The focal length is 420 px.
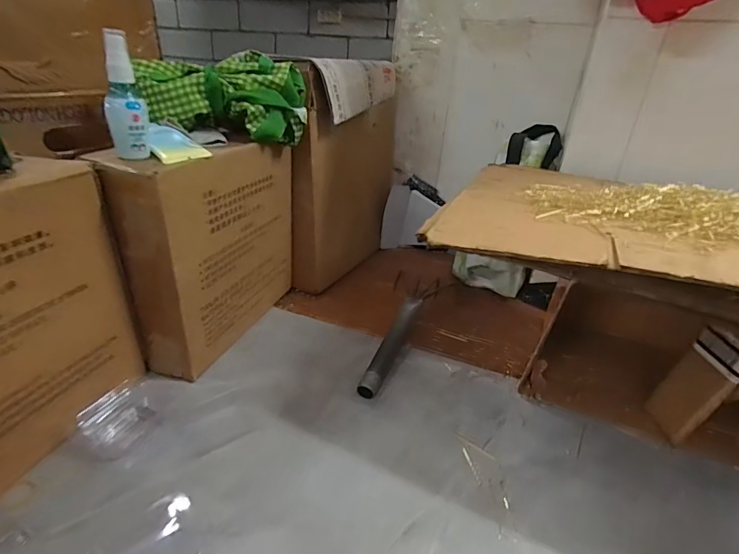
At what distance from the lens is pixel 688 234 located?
40.5 centimetres

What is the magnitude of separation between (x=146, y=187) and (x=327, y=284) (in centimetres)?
42.1

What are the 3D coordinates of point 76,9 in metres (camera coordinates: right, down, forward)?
(-0.391, -0.357, 0.552)

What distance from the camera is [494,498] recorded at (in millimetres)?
424

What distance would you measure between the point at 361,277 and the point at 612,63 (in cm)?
56.0

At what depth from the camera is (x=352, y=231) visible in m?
0.828

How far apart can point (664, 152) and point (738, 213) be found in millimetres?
303

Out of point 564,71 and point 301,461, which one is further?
point 564,71

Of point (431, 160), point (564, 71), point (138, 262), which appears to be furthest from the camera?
point (431, 160)

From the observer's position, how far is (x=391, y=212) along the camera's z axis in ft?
3.051

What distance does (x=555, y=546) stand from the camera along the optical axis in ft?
1.280

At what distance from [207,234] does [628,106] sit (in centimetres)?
65.6

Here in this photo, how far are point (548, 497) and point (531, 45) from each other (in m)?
0.757

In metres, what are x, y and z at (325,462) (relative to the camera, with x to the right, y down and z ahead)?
(-0.048, 0.199, 0.445)

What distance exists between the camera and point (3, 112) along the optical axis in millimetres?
499

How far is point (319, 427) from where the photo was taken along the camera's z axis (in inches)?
19.10

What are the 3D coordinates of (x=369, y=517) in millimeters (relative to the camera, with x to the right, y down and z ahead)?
(0, 228, 395)

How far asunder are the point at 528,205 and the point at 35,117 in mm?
649

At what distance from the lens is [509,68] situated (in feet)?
2.659

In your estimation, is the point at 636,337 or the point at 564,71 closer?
the point at 636,337

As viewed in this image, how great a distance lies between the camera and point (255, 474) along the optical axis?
0.428m

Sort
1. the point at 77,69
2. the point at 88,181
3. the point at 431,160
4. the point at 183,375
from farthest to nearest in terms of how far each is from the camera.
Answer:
the point at 431,160 > the point at 77,69 > the point at 183,375 > the point at 88,181

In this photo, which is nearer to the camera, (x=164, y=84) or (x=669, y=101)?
(x=164, y=84)
